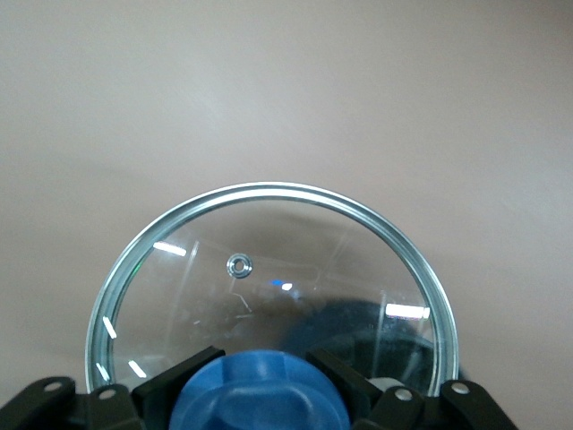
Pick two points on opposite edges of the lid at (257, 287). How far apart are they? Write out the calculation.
Actual span: about 16.7 cm
Endpoints: (103, 285), (442, 290)
Apparent span = sqrt((442 - 103)^2 + (290 - 285)^2) = 339 px
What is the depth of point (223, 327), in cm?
25.5
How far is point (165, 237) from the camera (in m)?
0.170
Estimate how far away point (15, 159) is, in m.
0.292
